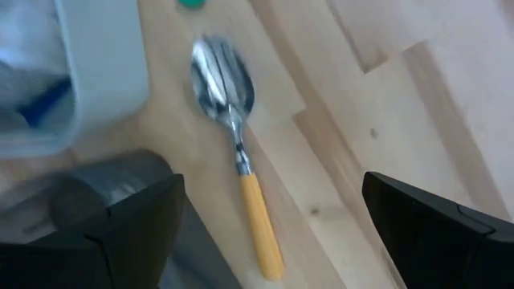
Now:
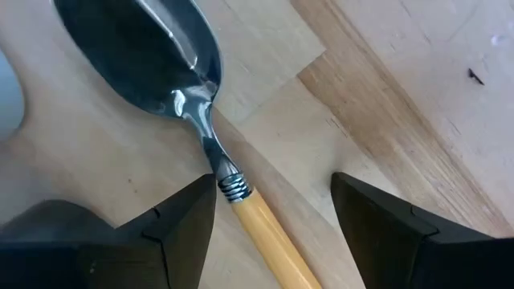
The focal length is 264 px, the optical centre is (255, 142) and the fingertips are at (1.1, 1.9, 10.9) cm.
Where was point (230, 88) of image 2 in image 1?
[256, 117]
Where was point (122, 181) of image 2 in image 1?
[183, 151]
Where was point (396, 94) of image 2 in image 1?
[339, 135]
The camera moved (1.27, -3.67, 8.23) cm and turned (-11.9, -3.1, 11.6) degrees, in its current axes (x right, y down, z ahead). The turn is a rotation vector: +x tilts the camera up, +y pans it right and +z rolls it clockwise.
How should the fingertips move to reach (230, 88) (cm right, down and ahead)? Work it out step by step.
Match in image 1: (256, 117)
Lens distortion: small
With the camera's turn undone = (256, 117) rotated by (11.9, 3.1, -11.6) degrees = (260, 59)
Disparity in x = 260 - 230 = 30 px
Pixels from centre = 260 - 255 = 5 px
Depth = (focal length · move right - pixels from centre · move ahead) / disparity = (264 · 1.27 - 5 · 8.23) / 30 = (335.28 - 41.15) / 30 = 294.13 / 30 = 9.8 cm
Right of the camera = (x - centre x) · depth / focal length = (230 - 255) · 9.8 / 264 = -0.9 cm
Down from the camera = (y - centre y) · depth / focal length = (88 - 142) · 9.8 / 264 = -2.0 cm
From the fingertips = (right, down, depth) - fingertips = (-0.9, -2.0, 9.8) - (1.1, 1.9, 10.9) = (-2.0, -3.9, -1.1) cm
If I closed now, would that point be between the fingertips? no
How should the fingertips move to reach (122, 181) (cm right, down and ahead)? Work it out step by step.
Match in image 1: (183, 151)
Lens distortion: small
With the camera's turn undone = (183, 151) rotated by (11.9, 3.1, -11.6) degrees = (195, 109)
Disparity in x = 195 - 122 = 73 px
Pixels from centre = 195 - 255 = -60 px
Depth = (focal length · move right - pixels from centre · move ahead) / disparity = (264 · 1.27 - (-60) · 8.23) / 73 = (335.28 - (-493.8)) / 73 = 829.08 / 73 = 11.4 cm
Right of the camera = (x - centre x) · depth / focal length = (122 - 255) · 11.4 / 264 = -5.7 cm
Down from the camera = (y - centre y) · depth / focal length = (181 - 142) · 11.4 / 264 = 1.7 cm
From the fingertips = (right, down, depth) - fingertips = (-5.7, 1.7, 11.4) - (1.1, 1.9, 10.9) = (-6.8, -0.2, 0.5) cm
If I closed now, would that point be between the fingertips? no
